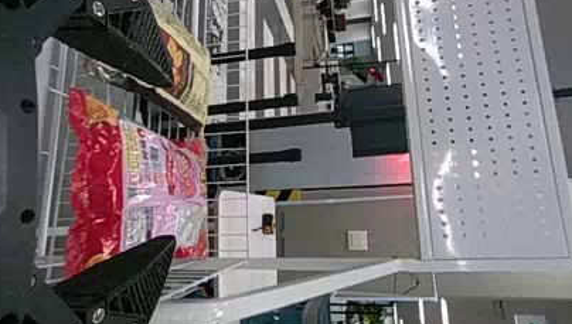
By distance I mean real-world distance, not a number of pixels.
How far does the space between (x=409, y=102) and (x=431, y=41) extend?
0.339ft

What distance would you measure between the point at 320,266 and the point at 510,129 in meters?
0.33

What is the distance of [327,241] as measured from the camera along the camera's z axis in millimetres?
2062

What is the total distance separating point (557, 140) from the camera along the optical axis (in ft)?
1.31

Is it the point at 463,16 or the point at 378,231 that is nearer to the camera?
the point at 463,16

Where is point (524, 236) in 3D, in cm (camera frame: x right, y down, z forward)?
(31.0, 9.8, 38.8)

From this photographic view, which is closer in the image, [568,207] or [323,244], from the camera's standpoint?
[568,207]

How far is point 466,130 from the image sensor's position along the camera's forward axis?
0.42 metres

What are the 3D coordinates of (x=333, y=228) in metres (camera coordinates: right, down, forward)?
(0.320, 0.449, 2.068)

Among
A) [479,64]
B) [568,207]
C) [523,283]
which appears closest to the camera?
[568,207]

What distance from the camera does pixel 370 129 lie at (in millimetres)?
1429

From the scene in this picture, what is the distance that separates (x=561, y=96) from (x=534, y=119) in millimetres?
1120

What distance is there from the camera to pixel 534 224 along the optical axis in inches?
15.27

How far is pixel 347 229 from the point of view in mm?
2044

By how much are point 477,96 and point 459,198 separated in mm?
149

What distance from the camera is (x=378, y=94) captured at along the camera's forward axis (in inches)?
55.71

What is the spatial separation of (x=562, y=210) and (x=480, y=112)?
161mm

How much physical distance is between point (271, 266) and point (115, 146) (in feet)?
0.88

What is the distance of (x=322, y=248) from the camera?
206.5 centimetres

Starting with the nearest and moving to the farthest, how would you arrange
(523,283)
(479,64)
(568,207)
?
1. (568,207)
2. (479,64)
3. (523,283)

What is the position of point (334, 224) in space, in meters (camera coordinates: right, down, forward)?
(0.330, 0.421, 2.071)

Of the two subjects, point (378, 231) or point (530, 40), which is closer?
point (530, 40)

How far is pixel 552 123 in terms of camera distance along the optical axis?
1.326 feet
